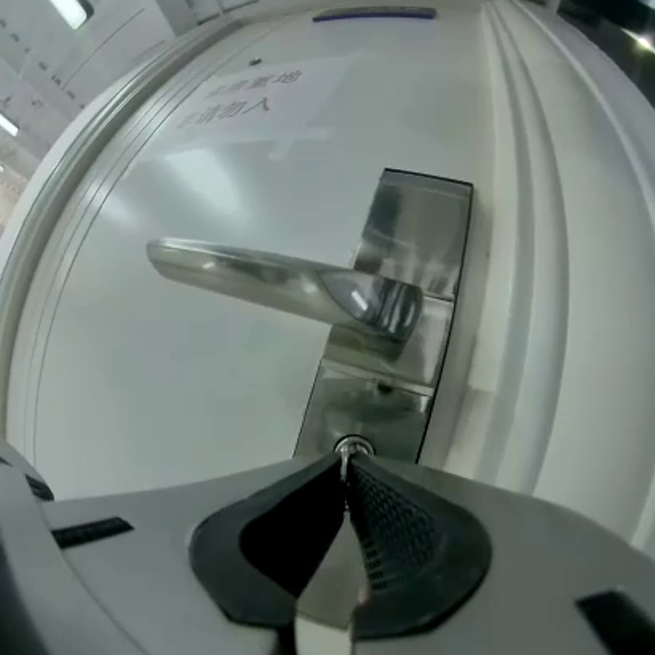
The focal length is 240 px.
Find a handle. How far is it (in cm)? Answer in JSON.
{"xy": [365, 302], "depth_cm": 8.1}
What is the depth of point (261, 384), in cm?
14.9
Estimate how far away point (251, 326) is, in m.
0.158
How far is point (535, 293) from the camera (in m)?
0.103
